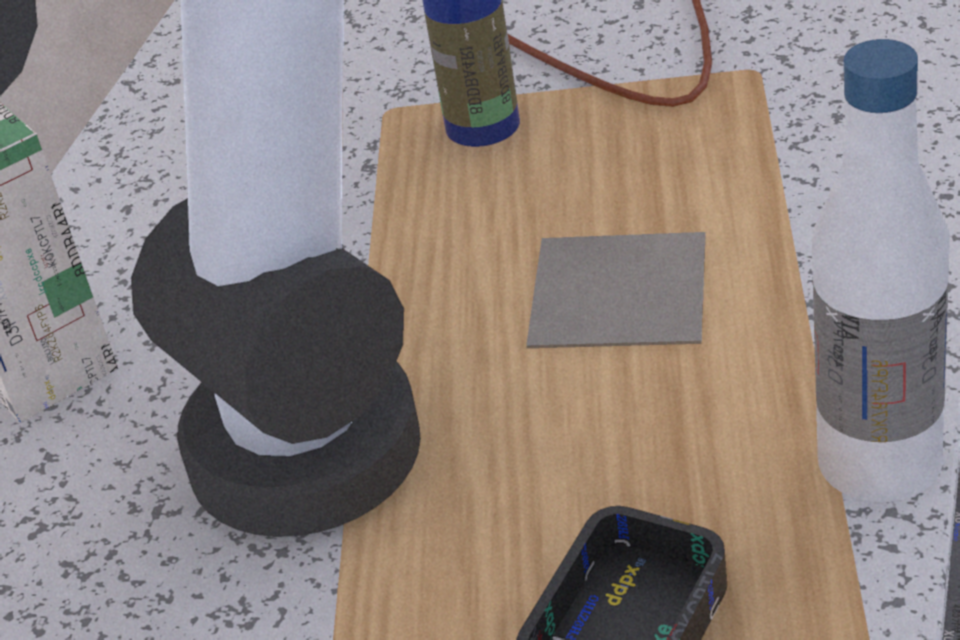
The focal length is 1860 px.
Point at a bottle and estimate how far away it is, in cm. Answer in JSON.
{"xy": [880, 291], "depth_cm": 80.7}
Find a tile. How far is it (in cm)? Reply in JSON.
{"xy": [618, 291], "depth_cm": 103.5}
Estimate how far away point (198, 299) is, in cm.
87.2
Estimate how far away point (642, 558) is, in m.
0.880
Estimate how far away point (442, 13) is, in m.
1.108
